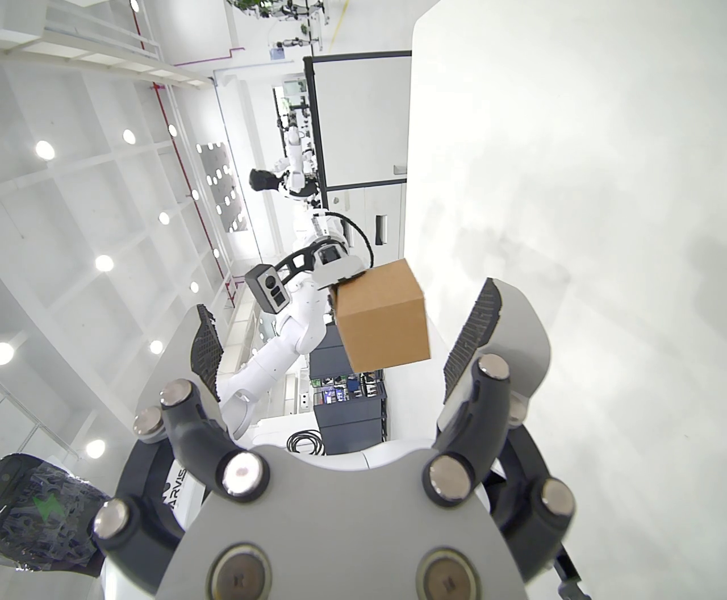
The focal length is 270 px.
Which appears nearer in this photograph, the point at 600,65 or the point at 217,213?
the point at 600,65

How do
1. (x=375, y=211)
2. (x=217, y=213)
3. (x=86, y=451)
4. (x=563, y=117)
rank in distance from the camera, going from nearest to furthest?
(x=563, y=117) < (x=375, y=211) < (x=86, y=451) < (x=217, y=213)

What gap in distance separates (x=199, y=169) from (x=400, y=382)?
18.474ft

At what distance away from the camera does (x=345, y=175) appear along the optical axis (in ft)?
2.868

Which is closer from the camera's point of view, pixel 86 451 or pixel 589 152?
pixel 589 152

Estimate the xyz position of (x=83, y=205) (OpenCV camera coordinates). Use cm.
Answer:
(-343.8, -107.2, 327.7)

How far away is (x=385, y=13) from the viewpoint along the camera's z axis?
2.208 m

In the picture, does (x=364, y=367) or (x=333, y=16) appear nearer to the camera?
(x=364, y=367)

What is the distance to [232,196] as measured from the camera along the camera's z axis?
5797mm

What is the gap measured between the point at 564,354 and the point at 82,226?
4.779 meters

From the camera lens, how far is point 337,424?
423.5 centimetres

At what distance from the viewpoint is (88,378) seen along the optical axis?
3110mm

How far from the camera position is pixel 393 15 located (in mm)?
2051

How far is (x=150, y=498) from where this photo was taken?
0.066 metres

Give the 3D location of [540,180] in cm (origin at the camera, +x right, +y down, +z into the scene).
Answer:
(19.7, -11.5, 27.8)

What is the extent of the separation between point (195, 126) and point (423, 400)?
6380 mm

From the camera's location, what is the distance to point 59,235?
2.983m

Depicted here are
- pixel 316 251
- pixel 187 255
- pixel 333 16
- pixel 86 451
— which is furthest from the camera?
pixel 187 255

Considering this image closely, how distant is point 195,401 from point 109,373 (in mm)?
4776

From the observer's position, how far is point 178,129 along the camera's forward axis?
5.079 metres

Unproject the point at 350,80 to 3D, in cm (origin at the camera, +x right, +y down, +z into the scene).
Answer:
(-1.3, -58.5, 74.2)

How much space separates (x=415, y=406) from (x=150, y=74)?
247.97 inches

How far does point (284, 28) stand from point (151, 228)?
394.1cm
